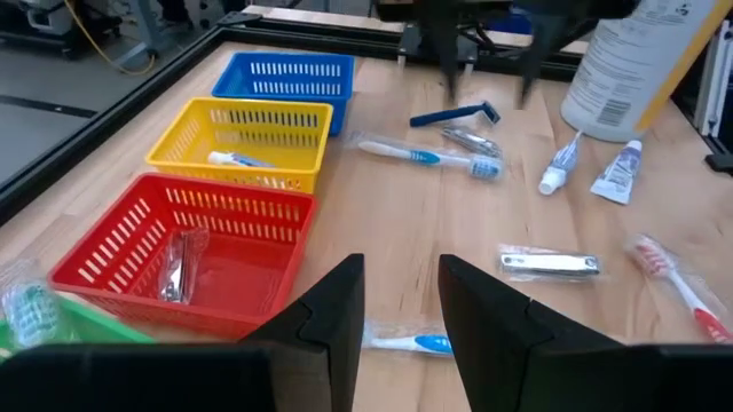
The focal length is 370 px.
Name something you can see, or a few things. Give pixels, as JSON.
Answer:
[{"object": "white-blue tube", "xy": [235, 158]}]

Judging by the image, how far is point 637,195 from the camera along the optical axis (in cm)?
39.5

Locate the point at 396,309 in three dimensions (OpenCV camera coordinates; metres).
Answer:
(0.021, 0.078, 0.290)

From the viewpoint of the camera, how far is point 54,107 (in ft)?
6.512

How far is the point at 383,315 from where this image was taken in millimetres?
286

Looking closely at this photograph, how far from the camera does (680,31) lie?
1.198 ft

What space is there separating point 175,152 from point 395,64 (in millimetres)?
376

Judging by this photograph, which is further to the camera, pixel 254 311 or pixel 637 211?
pixel 637 211

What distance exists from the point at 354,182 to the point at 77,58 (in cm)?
289.9

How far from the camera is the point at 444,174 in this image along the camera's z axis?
0.407 metres

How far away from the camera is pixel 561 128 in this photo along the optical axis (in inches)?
18.98

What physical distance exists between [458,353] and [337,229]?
0.261 meters

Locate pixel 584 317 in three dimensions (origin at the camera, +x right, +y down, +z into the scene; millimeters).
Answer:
(170, 85, 290)

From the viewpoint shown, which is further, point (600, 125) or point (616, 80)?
point (600, 125)

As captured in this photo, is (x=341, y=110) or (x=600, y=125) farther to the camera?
(x=600, y=125)

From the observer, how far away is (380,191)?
15.10 inches

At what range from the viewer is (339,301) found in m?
0.075

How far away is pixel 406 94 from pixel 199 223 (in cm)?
33.5
